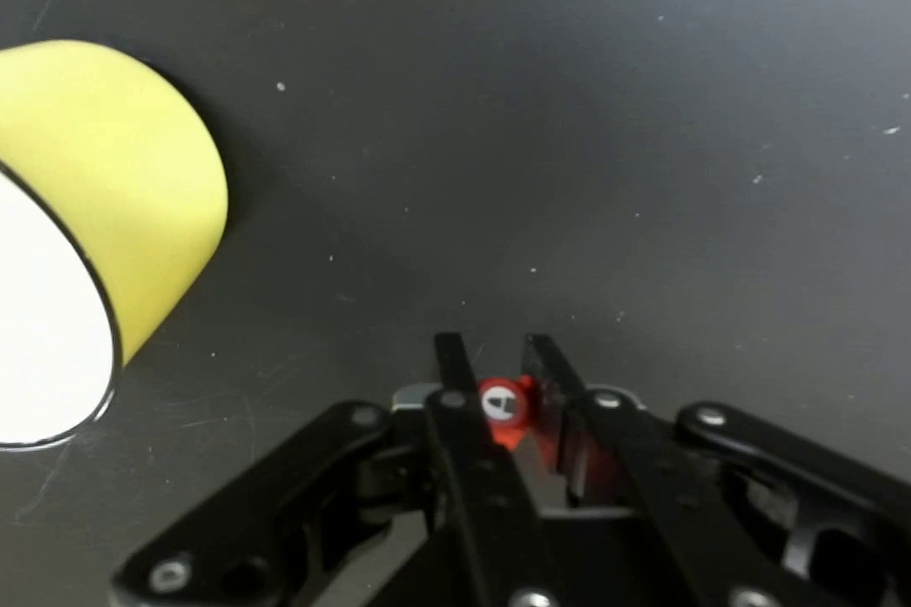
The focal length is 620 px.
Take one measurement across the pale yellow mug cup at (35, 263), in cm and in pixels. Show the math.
Real span ≈ 11.2 cm
Edge pixels: (35, 44), (35, 446)
Span in the image = 446 - 44 = 402 px
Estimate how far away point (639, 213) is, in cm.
20.0
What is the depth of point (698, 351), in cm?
22.5
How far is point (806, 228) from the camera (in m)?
0.195
